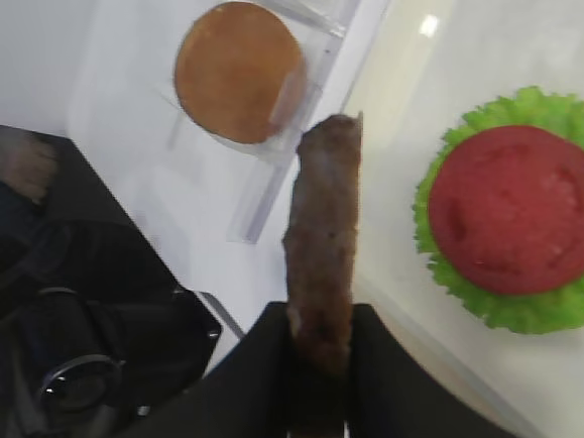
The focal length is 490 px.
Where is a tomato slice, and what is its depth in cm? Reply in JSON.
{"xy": [518, 206], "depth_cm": 23.5}
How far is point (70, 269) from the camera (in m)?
0.718
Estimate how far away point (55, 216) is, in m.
0.773
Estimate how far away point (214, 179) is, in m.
0.466
